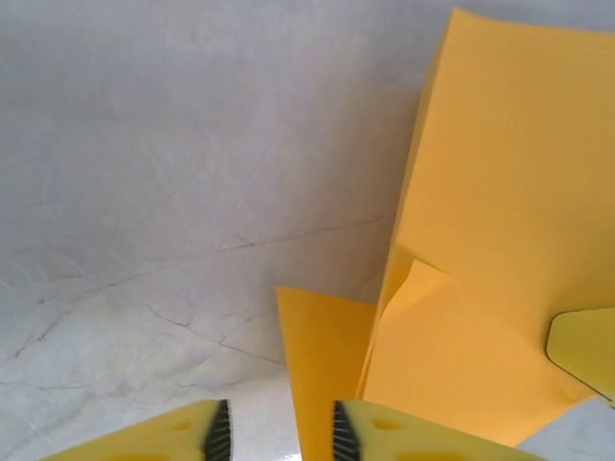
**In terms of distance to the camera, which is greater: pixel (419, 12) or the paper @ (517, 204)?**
pixel (419, 12)

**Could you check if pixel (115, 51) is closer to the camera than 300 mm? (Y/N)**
Y.

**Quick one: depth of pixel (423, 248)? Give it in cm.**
16.4

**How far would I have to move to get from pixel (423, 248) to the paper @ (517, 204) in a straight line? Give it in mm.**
38

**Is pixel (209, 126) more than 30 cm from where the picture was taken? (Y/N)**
N.

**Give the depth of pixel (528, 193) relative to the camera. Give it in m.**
0.169

